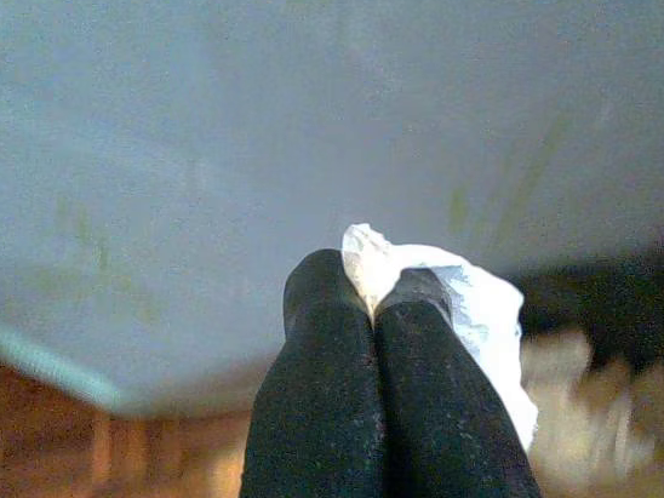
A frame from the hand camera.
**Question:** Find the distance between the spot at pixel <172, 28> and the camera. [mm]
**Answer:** 181 mm.

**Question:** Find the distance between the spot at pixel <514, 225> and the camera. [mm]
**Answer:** 391 mm.

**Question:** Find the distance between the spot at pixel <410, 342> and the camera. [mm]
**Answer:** 67 mm.

